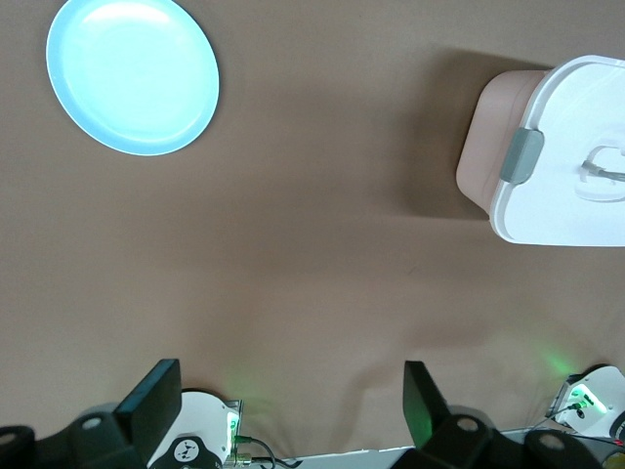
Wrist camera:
From the lens, the spot at pixel (79, 129) is about 47 centimeters away.
The spot at pixel (89, 269) is at a depth of 55 centimeters.
Seen from the camera, the spot at pixel (281, 225) lies at a depth of 59 centimeters.
In this image, the depth of the spot at pixel (596, 211) is roughly 53 centimeters.
The spot at pixel (246, 250) appears at a camera distance of 60 centimeters.
From the viewpoint of this photo, the spot at pixel (280, 317) is 67 centimeters away.
The depth of the spot at pixel (349, 327) is 72 centimeters.
